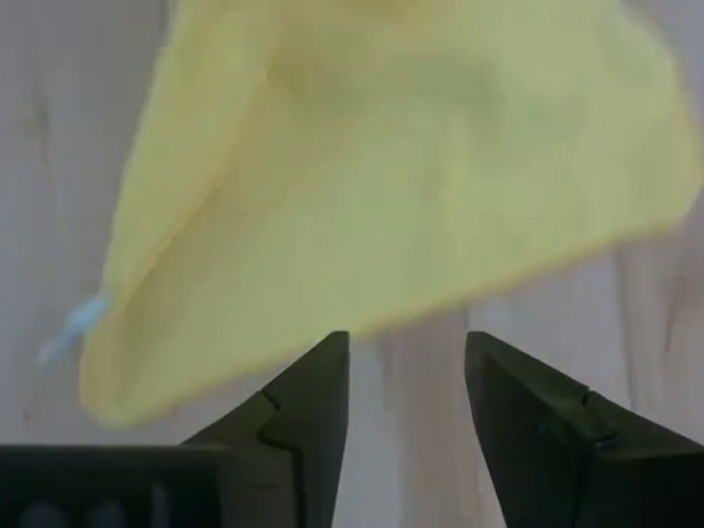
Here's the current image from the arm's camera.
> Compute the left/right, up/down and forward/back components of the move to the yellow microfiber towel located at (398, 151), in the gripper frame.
right by 0.2in, up by 1.2in, forward by 4.6in
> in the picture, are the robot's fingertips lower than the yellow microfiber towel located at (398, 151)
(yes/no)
yes
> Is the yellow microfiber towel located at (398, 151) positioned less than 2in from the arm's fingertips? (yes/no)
no
